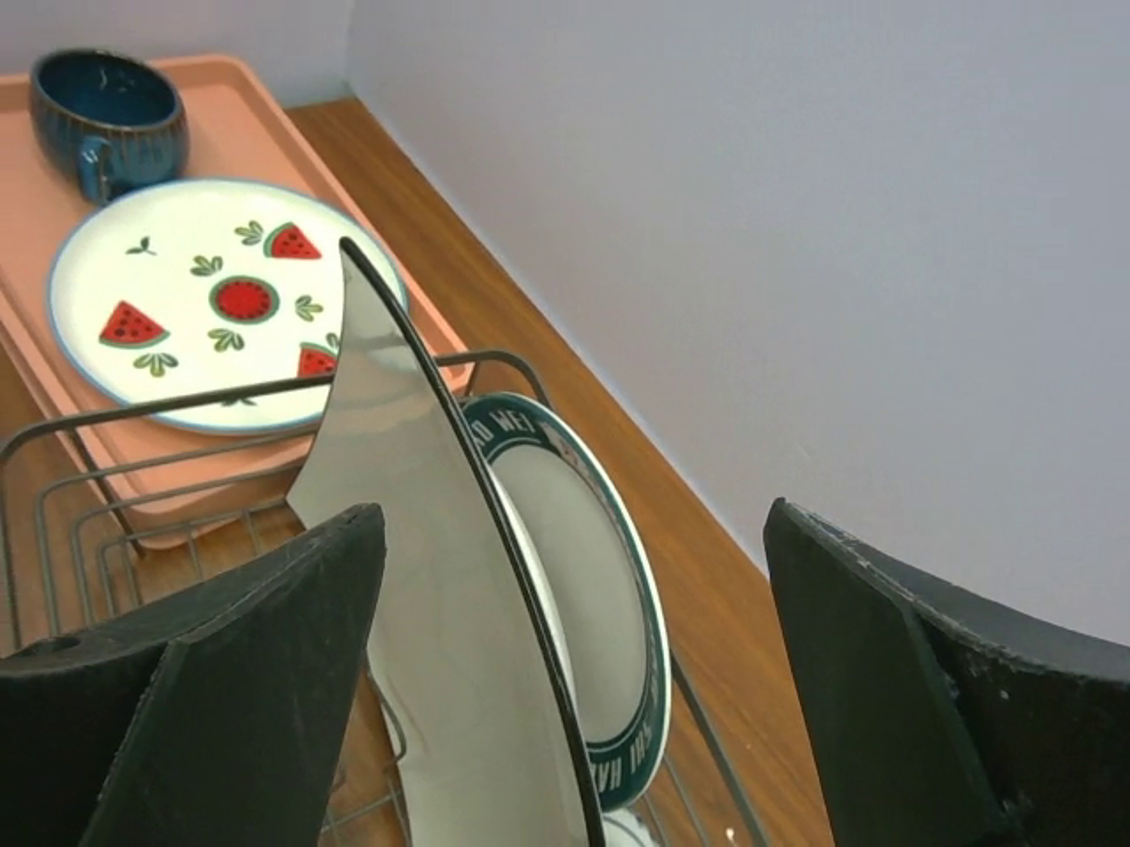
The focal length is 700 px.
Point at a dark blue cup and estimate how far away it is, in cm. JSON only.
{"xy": [106, 115], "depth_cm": 44.5}
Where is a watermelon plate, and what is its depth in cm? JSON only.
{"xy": [195, 300], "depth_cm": 42.9}
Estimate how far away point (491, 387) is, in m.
0.517
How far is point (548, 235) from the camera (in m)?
0.540
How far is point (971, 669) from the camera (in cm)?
7.2
